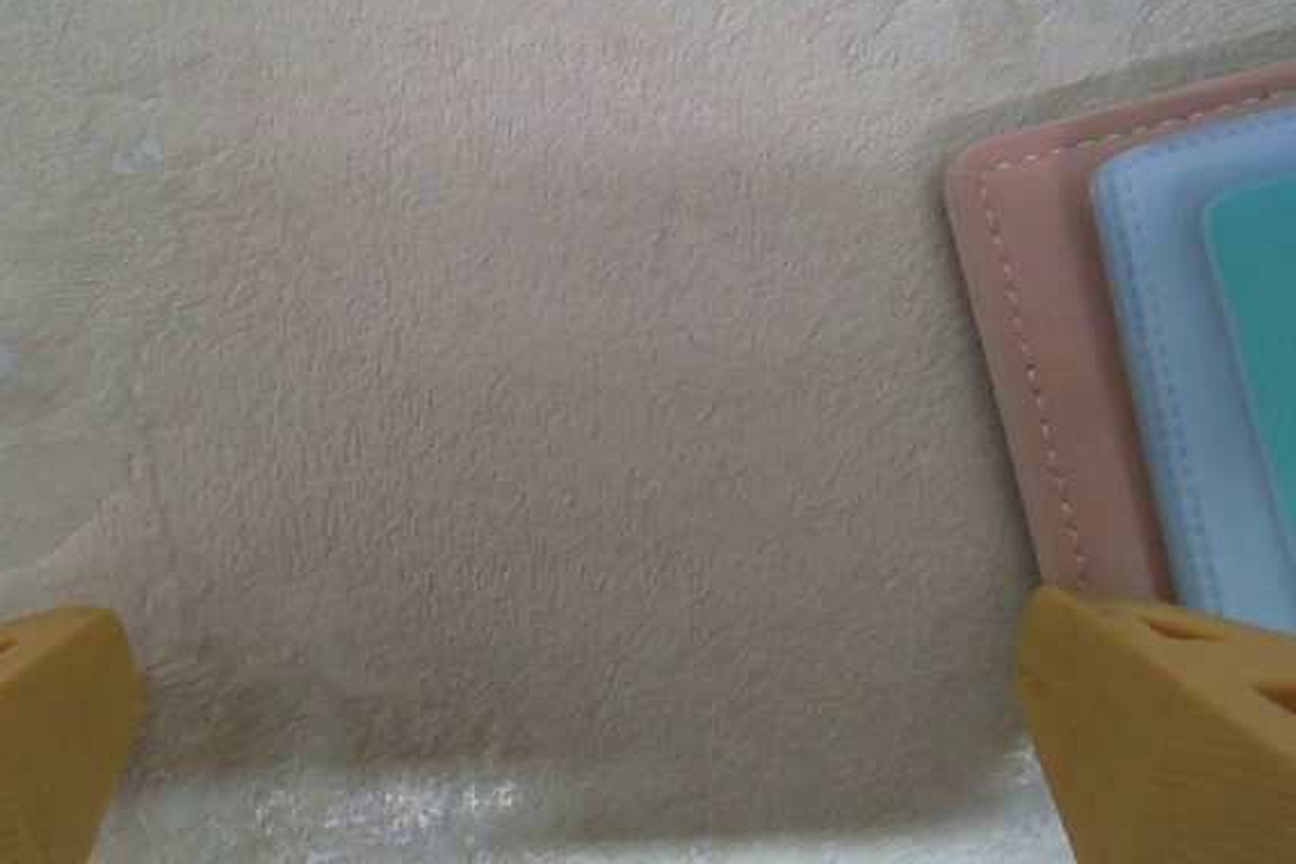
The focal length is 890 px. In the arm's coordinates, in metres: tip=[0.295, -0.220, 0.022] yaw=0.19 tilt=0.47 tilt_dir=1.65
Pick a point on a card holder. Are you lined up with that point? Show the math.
Card holder: pixel (1217, 500)
Going straight down, the gripper lands at: (561, 617)
Error right in the picture ≈ 0.068 m
Error up in the picture ≈ 0.015 m
Picture right, in the arm's axes = (cos(yaw), sin(yaw)) = (cos(0.19), sin(0.19)) = (0.982, 0.189)
Picture up, in the arm's axes = (-sin(yaw), cos(yaw)) = (-0.189, 0.982)
Move = error right · picture right + error up · picture up = 0.068 · (0.982, 0.189) + 0.015 · (-0.189, 0.982) = (0.064, 0.028) m
Goal = tip + move = (0.295, -0.220) + (0.064, 0.028) = (0.359, -0.192) m
Distance to move = √(0.064² + 0.028²) = 0.070 m
Lined up (within 0.02 m)? 0.070 ≥ 0.02, so no
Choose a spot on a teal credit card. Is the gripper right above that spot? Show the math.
Teal credit card: pixel (1253, 219)
Going straight down, the gripper lands at: (561, 617)
Error right in the picture ≈ 0.069 m
Error up in the picture ≈ 0.044 m
Picture right, in the arm's axes = (cos(yaw), sin(yaw)) = (cos(0.19), sin(0.19)) = (0.982, 0.189)
Picture up, in the arm's axes = (-sin(yaw), cos(yaw)) = (-0.189, 0.982)
Move = error right · picture right + error up · picture up = 0.069 · (0.982, 0.189) + 0.044 · (-0.189, 0.982) = (0.059, 0.056) m
Goal = tip + move = (0.295, -0.220) + (0.059, 0.056) = (0.354, -0.164) m
Distance to move = √(0.059² + 0.056²) = 0.081 m
Lined up (within 0.02 m)? 0.081 ≥ 0.02, so no
